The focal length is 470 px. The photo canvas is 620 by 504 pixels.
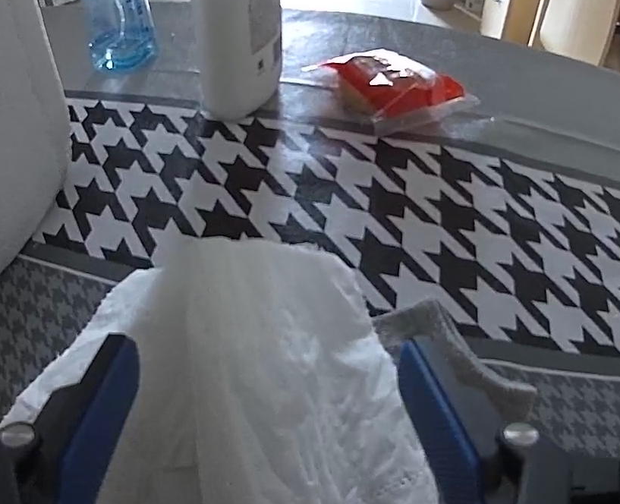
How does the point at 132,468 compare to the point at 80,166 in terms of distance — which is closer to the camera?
the point at 132,468

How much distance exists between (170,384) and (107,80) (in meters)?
0.241

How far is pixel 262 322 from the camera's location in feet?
0.449

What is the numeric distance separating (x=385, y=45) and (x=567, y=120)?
147 mm

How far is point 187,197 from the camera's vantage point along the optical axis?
0.223 m

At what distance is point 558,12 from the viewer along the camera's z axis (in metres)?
0.924

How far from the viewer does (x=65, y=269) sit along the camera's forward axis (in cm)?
19.3

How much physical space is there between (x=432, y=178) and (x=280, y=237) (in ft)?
0.292

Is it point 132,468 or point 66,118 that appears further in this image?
point 66,118

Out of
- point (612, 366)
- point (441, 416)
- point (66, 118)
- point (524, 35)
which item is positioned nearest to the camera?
point (441, 416)

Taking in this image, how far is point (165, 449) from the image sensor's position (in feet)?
0.443

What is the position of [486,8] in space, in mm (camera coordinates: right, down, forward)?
(797, -1036, 1728)

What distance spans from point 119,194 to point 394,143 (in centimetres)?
15.1

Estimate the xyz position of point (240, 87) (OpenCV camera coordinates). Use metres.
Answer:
(-0.037, -0.090, 0.244)

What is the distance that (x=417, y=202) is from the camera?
0.227 m

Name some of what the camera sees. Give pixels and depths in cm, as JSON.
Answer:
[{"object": "white paper towel", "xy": [290, 418], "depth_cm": 12.7}]

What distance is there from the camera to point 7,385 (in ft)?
0.512

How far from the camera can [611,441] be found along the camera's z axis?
15.2cm
